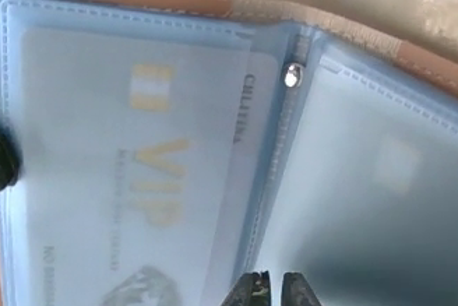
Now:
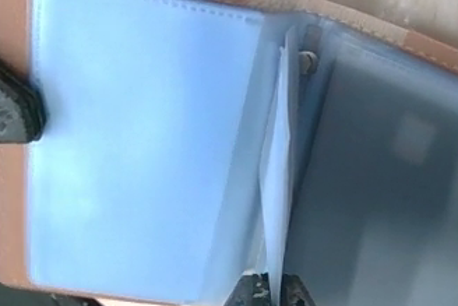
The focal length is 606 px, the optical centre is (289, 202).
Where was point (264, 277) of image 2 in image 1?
on the gripper
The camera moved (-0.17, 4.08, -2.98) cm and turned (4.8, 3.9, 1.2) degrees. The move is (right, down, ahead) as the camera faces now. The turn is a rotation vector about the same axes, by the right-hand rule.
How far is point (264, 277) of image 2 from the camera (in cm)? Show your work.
Same point in image 1: it moves with the camera, so can't triangulate
Estimated depth ≈ 13.9 cm
